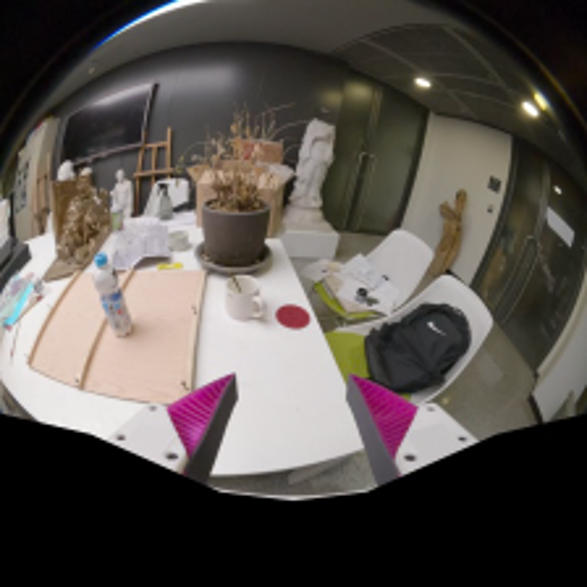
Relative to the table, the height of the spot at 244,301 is 5.8 centimetres.
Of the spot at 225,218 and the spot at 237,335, the spot at 225,218 is higher.
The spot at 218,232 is 13.5 centimetres above the table.
